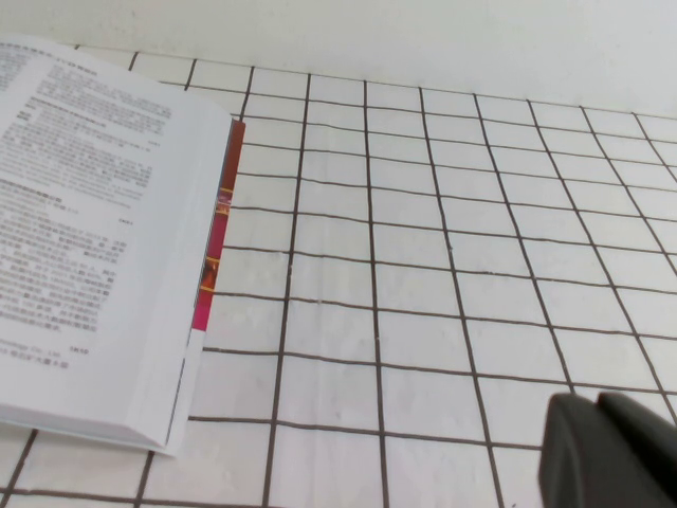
Prompt: Do you think the spot at pixel (152, 412) or the spot at pixel (117, 61) is closer to the camera?
Response: the spot at pixel (152, 412)

Prompt: Could you tell me how far apart the spot at pixel (152, 412) and the spot at pixel (616, 23) really are?
Response: 0.475 metres

Prompt: What's the camera-distance offset of the spot at pixel (616, 23) beyond the spot at pixel (435, 437)?
Response: 0.243 metres

Prompt: I need to know which of the spot at pixel (463, 176) and the spot at pixel (345, 391) is farther from the camera.
Response: the spot at pixel (463, 176)

Prompt: Calculate the distance from the spot at pixel (345, 391) to the spot at pixel (463, 176).
Response: 0.224 metres

Prompt: Find the distance between the spot at pixel (255, 411) and the camera.
Response: 0.281 metres

Prompt: Quick check: how far is the spot at pixel (255, 411) from the spot at pixel (435, 437)?
Response: 0.080 metres

